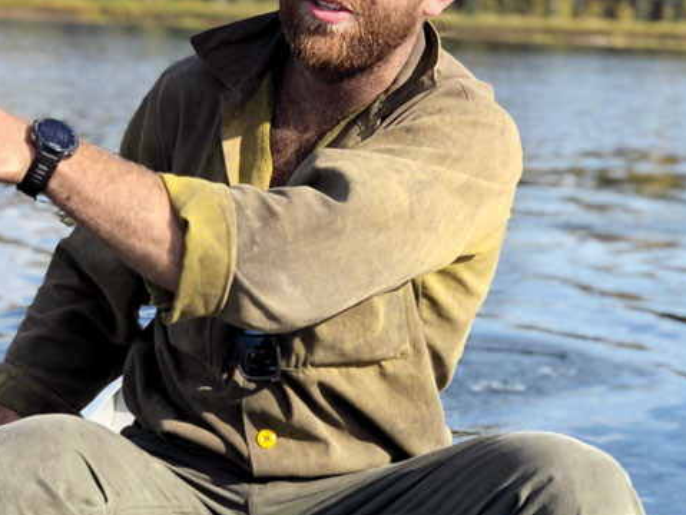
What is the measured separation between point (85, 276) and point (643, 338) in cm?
731

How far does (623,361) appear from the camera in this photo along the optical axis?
378 inches

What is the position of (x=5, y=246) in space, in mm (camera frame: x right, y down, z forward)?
(-3135, -100, 13046)

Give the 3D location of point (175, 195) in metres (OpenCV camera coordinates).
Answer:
(-0.31, -0.11, 2.59)

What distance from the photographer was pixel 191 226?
256 cm

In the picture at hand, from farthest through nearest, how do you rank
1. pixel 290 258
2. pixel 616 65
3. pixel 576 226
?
1. pixel 616 65
2. pixel 576 226
3. pixel 290 258

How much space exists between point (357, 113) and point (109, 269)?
722 millimetres

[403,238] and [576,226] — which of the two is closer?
[403,238]

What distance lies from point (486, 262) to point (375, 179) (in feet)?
2.01

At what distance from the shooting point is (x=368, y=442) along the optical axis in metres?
3.21

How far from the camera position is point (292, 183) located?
9.50 ft

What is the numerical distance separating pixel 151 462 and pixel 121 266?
593 mm

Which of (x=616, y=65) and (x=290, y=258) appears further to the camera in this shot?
(x=616, y=65)

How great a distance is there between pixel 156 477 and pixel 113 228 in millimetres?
704

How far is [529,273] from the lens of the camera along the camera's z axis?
12.7 meters

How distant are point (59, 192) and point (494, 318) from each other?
8.41 metres

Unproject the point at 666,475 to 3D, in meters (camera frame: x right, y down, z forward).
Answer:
(1.65, 1.11, 7.24)

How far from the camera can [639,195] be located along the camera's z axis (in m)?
19.1

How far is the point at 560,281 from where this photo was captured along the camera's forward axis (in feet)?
40.8

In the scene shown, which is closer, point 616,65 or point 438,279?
point 438,279

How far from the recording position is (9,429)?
2.79m

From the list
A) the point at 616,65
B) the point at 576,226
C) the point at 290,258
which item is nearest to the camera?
the point at 290,258

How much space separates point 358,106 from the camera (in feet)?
11.0
